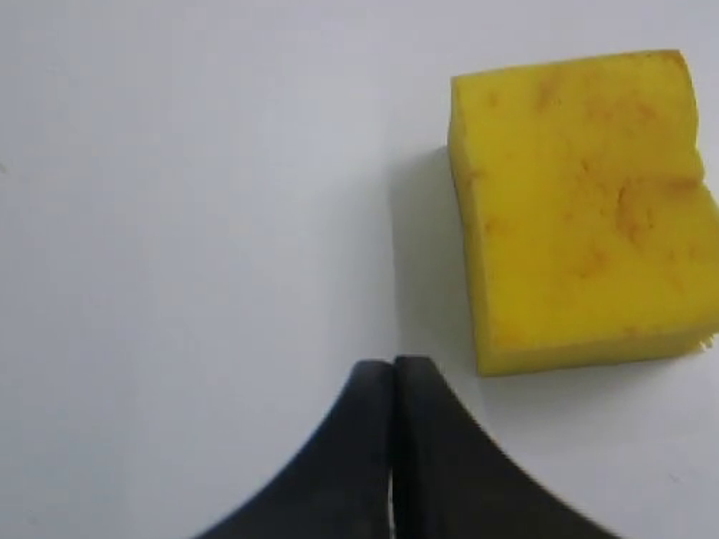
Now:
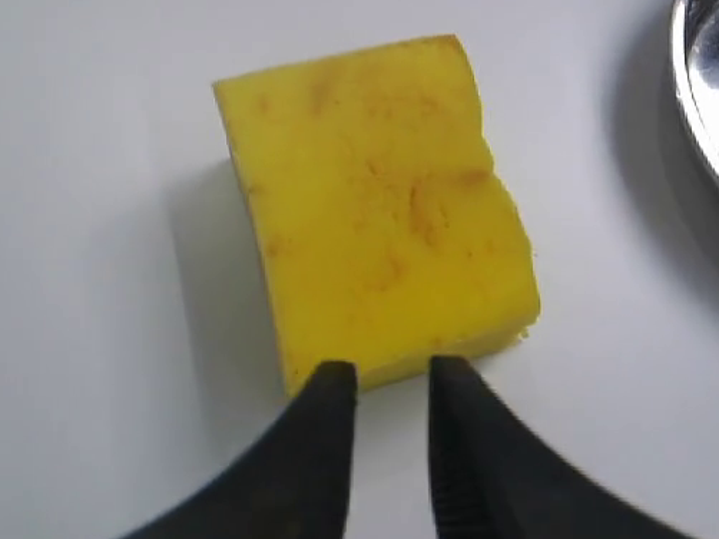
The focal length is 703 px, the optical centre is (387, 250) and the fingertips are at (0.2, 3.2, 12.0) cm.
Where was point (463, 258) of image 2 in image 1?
[664, 259]
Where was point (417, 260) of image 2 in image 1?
[619, 254]
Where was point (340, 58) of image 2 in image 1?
[567, 64]
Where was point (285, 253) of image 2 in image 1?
[500, 233]
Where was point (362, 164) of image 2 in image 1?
[577, 161]
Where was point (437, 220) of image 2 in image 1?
[642, 220]
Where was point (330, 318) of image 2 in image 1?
[534, 296]
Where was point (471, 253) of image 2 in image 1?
[673, 254]
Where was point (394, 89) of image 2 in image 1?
[615, 96]
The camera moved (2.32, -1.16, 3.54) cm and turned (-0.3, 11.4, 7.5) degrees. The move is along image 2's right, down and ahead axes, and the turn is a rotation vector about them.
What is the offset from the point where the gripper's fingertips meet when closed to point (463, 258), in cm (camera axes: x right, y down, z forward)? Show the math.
Same point in image 1: (664, 259)
Lens distortion: small
Corrected for the turn = (664, 259) rotated by (0.3, -11.4, -7.5) degrees = (511, 230)
Shift in x = 511 - 463 = 48 px
Pixels from centre = 511 - 387 = 124 px
Depth = (focal length * move right - pixels from centre * move ahead) / shift = (703 * 2.32 - 124 * 3.54) / 48 = (1630.96 - 438.96) / 48 = 1192 / 48 = 24.8 cm
Right of the camera = (x - centre x) * depth / focal length = (463 - 387) * 24.8 / 703 = 2.7 cm
Down from the camera = (y - centre y) * depth / focal length = (258 - 250) * 24.8 / 703 = 0.3 cm
From the fingertips = (right, down, depth) - fingertips = (2.7, 0.3, 24.8) - (0.2, 3.2, 12.0) = (2.5, -2.9, 12.8) cm
Would closing now pinch that exact spot? no
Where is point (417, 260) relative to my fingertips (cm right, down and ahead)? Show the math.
Same point in image 1: (619, 254)
Lens distortion: small
Corrected for the turn = (619, 254) rotated by (0.3, -11.4, -7.5) degrees = (470, 230)
Shift in x = 470 - 417 = 53 px
Pixels from centre = 470 - 387 = 83 px
Depth = (focal length * move right - pixels from centre * move ahead) / shift = (703 * 2.32 - 83 * 3.54) / 53 = (1630.96 - 293.82) / 53 = 1337.14 / 53 = 25.2 cm
Right of the camera = (x - centre x) * depth / focal length = (417 - 387) * 25.2 / 703 = 1.1 cm
Down from the camera = (y - centre y) * depth / focal length = (260 - 250) * 25.2 / 703 = 0.4 cm
From the fingertips = (right, down, depth) - fingertips = (1.1, 0.4, 25.2) - (0.2, 3.2, 12.0) = (0.9, -2.8, 13.2) cm
Would closing now pinch that exact spot? no
